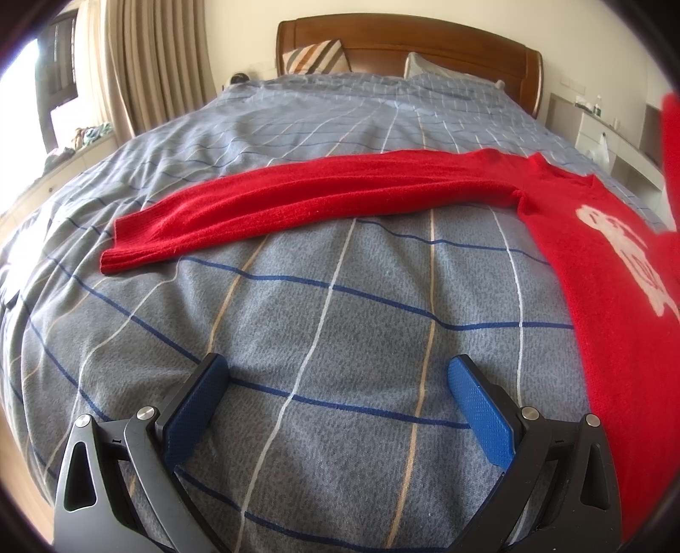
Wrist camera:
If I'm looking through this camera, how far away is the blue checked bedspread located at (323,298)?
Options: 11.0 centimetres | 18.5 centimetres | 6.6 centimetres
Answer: 11.0 centimetres
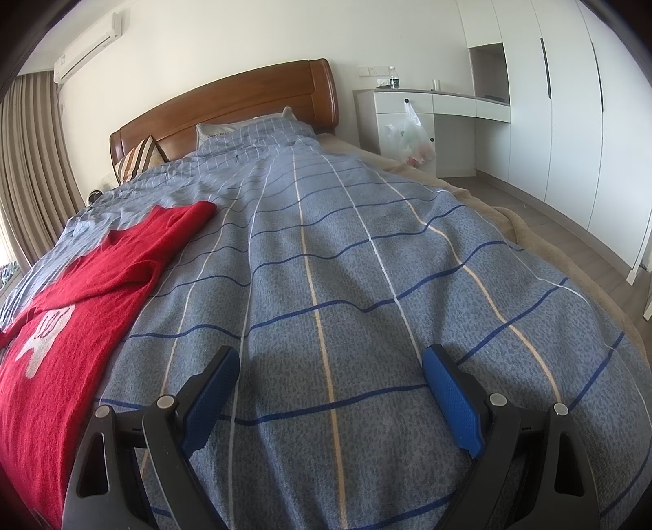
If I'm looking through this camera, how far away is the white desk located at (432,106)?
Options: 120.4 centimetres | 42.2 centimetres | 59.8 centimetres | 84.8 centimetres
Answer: 120.4 centimetres
